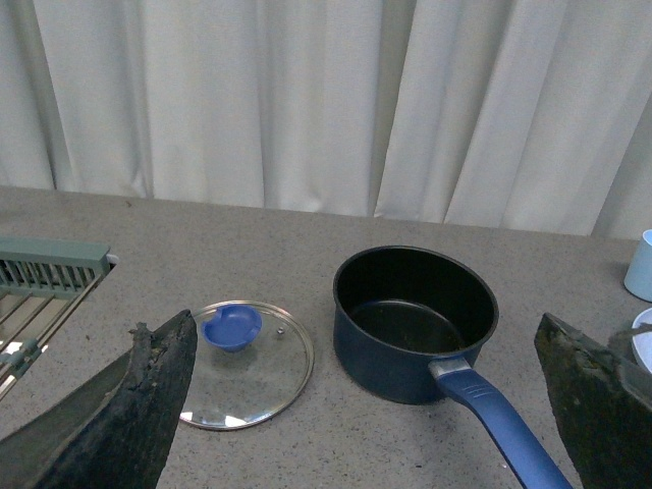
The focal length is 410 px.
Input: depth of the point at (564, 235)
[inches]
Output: around 28.2 in
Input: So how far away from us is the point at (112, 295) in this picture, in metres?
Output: around 0.521 m
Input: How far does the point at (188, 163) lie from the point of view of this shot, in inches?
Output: around 27.4 in
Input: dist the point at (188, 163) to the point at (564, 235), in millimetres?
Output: around 670 mm
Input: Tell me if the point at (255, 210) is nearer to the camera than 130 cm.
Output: yes
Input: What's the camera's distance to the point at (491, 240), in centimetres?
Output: around 68.5 cm
